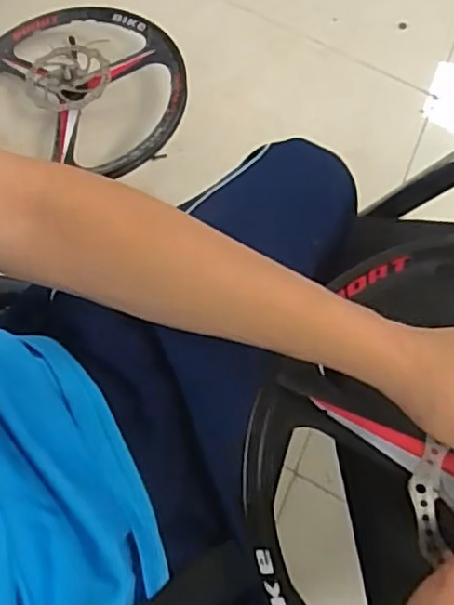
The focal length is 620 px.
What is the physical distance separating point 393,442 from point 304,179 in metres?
0.27

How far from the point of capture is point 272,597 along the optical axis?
0.56 meters

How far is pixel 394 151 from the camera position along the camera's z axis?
50.26 inches

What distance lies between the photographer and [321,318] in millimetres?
388

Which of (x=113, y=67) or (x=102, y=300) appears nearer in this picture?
(x=102, y=300)

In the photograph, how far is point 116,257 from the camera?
0.35 meters

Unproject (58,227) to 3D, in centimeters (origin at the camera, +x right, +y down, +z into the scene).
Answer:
(-9.5, -4.2, 33.6)

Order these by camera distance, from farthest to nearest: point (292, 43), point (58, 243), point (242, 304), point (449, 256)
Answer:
point (292, 43) → point (449, 256) → point (242, 304) → point (58, 243)

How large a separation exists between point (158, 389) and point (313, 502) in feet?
2.05

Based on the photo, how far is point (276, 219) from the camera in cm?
69.9

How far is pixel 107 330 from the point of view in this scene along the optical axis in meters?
0.47

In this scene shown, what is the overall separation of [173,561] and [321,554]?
2.063ft

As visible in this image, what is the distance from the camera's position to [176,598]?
43.8 cm

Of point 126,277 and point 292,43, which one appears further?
point 292,43

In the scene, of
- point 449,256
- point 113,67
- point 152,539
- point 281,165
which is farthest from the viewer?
point 113,67

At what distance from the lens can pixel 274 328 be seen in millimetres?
388

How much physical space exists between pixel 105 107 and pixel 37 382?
2.744 feet

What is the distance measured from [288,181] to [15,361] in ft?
1.19

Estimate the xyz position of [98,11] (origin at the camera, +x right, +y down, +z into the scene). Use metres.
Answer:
(-0.250, -0.570, 1.114)

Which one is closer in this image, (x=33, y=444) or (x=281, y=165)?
(x=33, y=444)

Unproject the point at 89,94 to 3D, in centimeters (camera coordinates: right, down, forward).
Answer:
(-23.7, -36.0, 100.9)

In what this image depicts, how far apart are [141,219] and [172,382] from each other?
169mm

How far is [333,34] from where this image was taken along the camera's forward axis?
4.240ft
